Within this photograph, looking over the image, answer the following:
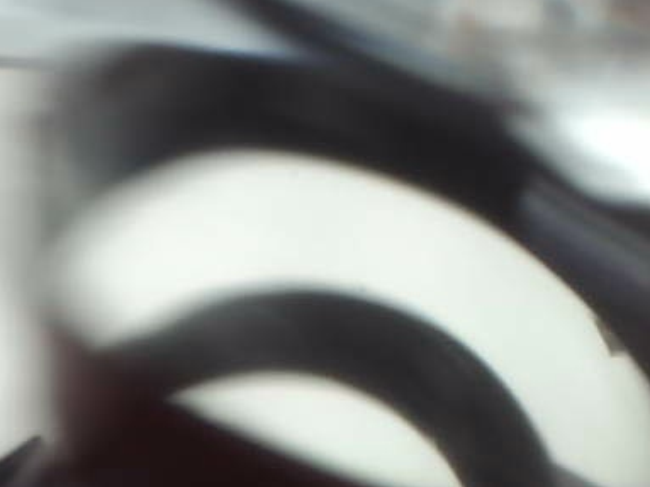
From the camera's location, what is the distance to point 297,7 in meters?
0.31

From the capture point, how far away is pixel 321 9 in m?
0.31

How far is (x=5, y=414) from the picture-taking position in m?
0.16

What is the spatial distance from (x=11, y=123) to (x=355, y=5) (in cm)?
14.9

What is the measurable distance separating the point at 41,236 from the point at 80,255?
0.49 inches

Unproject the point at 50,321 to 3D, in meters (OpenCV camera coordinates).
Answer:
(-0.067, 0.019, 0.185)

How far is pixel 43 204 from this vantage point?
214 millimetres

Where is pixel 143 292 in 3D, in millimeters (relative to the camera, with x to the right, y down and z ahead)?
(-48, 13, 200)

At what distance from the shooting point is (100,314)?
0.19 meters

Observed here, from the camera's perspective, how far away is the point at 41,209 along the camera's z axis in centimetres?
21.3

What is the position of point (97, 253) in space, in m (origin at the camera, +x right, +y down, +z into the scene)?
(-0.062, 0.003, 0.205)

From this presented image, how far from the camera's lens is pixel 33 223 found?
208 mm

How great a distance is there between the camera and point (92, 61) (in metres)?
0.26

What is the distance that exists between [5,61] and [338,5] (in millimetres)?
135

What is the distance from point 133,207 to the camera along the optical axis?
221mm
